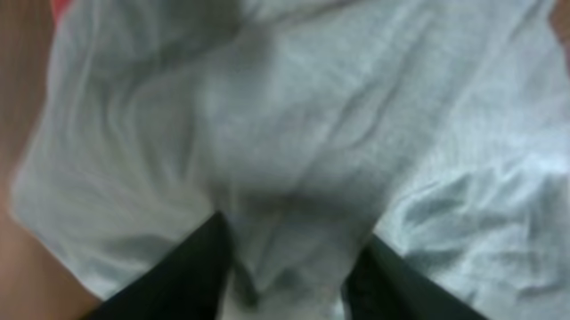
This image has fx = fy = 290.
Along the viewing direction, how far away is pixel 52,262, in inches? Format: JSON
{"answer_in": 13.7}
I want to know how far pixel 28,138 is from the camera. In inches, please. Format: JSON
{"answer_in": 12.2}
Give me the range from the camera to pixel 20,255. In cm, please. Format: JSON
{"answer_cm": 36.3}
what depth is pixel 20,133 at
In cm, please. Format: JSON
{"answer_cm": 31.3}
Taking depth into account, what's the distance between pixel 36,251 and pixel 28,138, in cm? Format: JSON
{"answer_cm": 14.5}
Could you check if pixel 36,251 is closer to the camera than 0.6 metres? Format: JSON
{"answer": true}
